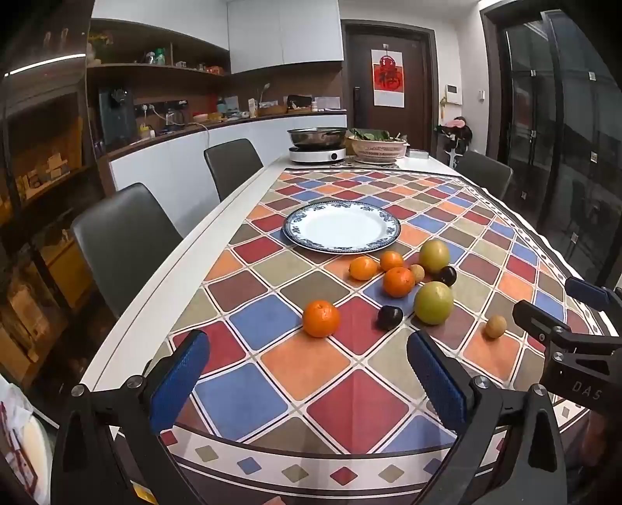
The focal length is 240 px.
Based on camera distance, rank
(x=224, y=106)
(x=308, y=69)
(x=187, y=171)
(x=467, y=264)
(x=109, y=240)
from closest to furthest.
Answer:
(x=467, y=264)
(x=109, y=240)
(x=187, y=171)
(x=308, y=69)
(x=224, y=106)

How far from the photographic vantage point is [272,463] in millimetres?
142

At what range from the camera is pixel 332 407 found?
0.607 ft

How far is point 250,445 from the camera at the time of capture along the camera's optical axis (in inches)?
6.13

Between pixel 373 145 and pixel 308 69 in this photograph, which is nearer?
pixel 373 145

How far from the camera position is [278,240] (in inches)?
17.07

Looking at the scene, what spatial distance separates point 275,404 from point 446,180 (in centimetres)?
90.1

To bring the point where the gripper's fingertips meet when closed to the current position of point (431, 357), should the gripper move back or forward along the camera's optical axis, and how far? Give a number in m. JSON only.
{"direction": "back", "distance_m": 0.048}

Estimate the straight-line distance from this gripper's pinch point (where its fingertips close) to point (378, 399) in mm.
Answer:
123

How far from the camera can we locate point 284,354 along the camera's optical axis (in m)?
0.237

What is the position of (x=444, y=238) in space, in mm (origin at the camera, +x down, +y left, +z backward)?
(-49, -262, -406)

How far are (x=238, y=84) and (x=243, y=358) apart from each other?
8.632ft

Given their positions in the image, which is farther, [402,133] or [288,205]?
[402,133]

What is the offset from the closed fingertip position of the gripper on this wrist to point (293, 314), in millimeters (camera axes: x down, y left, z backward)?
(25, 18, -153)

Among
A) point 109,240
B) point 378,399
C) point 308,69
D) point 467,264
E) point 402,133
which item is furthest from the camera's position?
point 402,133

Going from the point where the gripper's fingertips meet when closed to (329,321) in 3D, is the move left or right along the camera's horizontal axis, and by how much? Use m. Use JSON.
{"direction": "right", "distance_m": 0.022}

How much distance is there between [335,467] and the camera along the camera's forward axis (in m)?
0.137

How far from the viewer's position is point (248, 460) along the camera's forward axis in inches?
5.65

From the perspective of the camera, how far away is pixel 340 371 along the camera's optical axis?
0.217m

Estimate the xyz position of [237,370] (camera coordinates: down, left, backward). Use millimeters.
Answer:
(109, 73, -221)

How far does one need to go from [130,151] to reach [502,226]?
132.4 cm

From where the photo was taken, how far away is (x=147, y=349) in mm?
240

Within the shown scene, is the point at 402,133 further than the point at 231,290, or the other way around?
the point at 402,133

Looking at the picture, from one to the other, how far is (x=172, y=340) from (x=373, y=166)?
0.929 meters

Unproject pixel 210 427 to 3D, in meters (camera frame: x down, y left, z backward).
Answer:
(0.149, 0.089, -0.167)

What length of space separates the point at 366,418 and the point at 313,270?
22.3cm

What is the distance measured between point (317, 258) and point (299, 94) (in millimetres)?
2281
